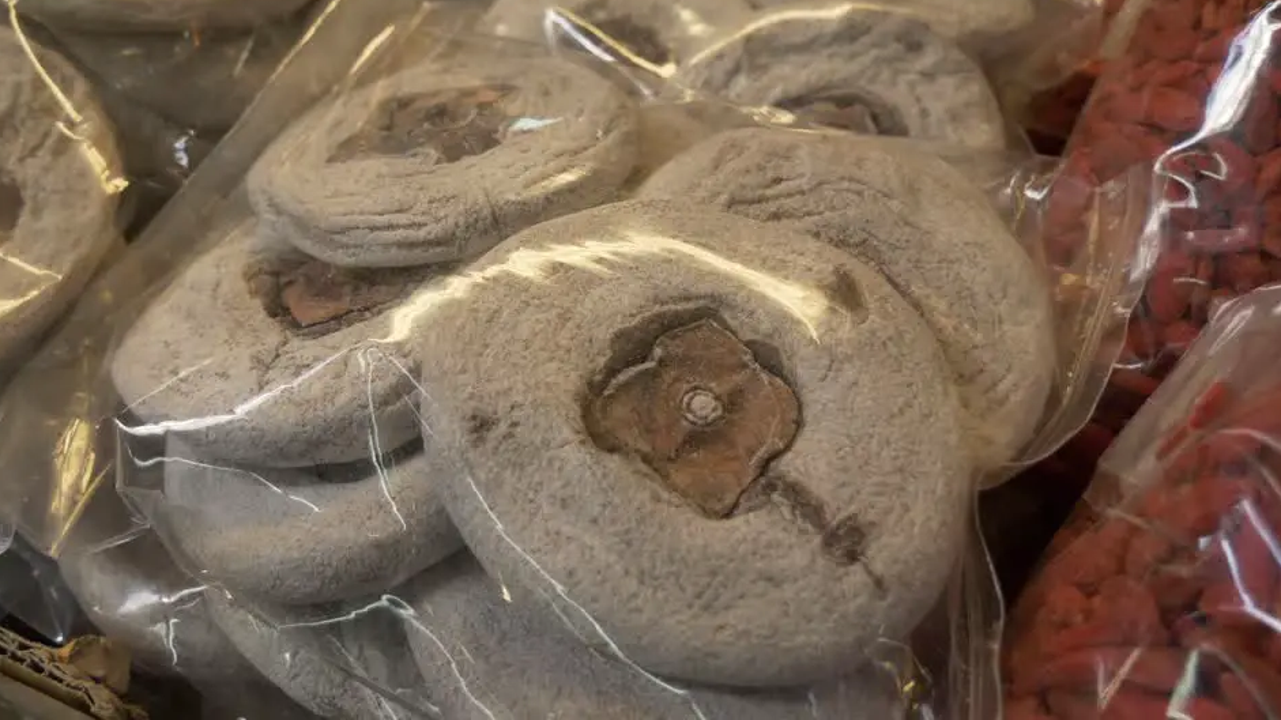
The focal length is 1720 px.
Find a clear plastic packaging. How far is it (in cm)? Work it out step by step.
Position in the image: (556, 396)
Endpoints: (33, 370), (1052, 414)
Size in the image = √((1052 − 33)² + (414 − 370)²) = 1020 px
Real size ≈ 13.5 cm
Distance from the camera = focal length × real size ÷ size in the image = 1720 × 13.5 ÷ 1020 = 22.8 cm
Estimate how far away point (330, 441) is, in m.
0.229
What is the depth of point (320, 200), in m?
0.248
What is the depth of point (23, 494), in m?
0.261
